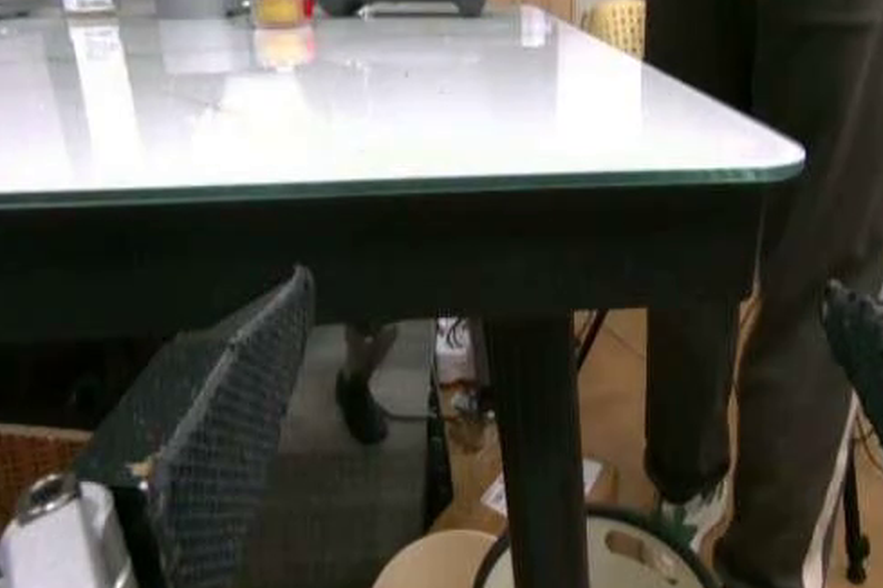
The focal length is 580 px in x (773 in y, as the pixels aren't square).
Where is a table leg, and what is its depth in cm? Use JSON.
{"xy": [531, 350], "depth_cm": 30.1}
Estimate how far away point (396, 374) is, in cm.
143.1
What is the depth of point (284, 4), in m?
0.603
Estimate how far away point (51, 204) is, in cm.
18.9
